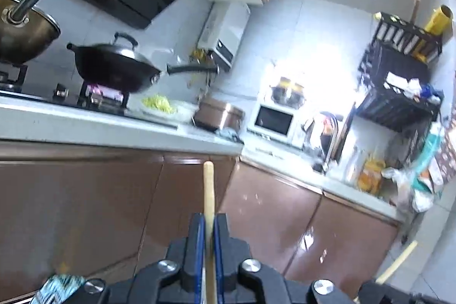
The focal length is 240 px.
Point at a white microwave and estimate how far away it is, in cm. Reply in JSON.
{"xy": [279, 123], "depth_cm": 157.4}
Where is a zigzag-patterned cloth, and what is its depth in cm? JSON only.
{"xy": [58, 288], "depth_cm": 34.5}
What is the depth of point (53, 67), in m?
0.708
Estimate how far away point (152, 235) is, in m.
0.694
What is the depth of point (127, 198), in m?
0.523
